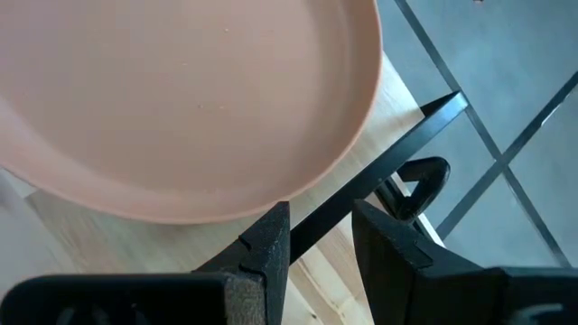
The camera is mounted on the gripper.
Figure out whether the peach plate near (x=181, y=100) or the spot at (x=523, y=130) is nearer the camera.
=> the peach plate near (x=181, y=100)
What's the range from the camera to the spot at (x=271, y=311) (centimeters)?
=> 6.6 centimeters
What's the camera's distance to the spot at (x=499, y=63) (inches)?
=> 71.7 inches
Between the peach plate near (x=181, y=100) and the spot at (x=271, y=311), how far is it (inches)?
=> 4.3 inches
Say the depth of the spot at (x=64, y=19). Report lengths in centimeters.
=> 13.5 centimeters
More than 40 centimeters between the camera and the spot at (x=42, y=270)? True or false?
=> false
